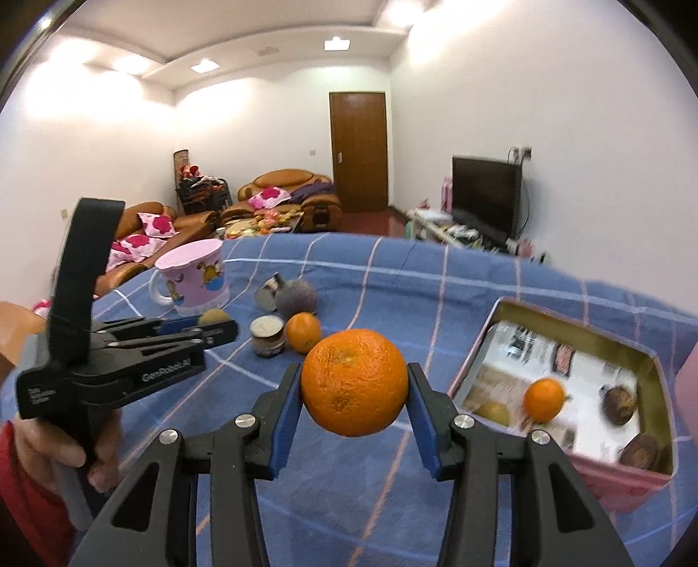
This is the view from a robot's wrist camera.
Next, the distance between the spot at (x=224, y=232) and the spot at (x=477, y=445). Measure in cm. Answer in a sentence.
The 3D distance between the spot at (x=224, y=232) and the spot at (x=477, y=445) comes to 193 cm.

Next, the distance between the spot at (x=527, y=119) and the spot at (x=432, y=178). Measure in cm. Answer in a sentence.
The 3D distance between the spot at (x=527, y=119) and the spot at (x=432, y=178) comes to 157 cm.

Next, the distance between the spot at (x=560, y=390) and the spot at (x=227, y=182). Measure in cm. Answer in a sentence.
The 3D distance between the spot at (x=560, y=390) and the spot at (x=227, y=182) comes to 457 cm.

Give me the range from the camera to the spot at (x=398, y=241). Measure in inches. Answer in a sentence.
The spot at (x=398, y=241) lies at roughly 13 in from the camera.

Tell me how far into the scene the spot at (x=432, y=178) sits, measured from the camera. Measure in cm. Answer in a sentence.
The camera is separated from the spot at (x=432, y=178) by 258 cm.

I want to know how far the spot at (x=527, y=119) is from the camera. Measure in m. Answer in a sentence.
The range from the camera to the spot at (x=527, y=119) is 1.04 m.

